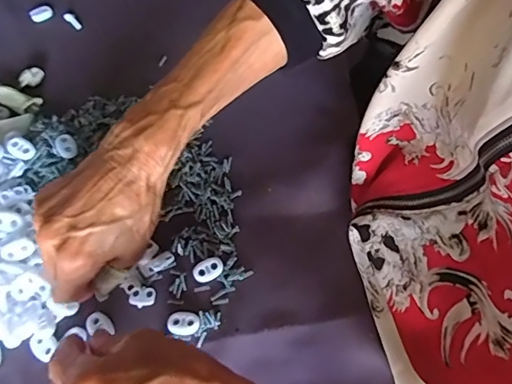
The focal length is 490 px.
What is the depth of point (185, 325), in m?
0.349
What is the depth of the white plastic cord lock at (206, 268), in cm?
37.1
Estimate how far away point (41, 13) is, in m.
0.492
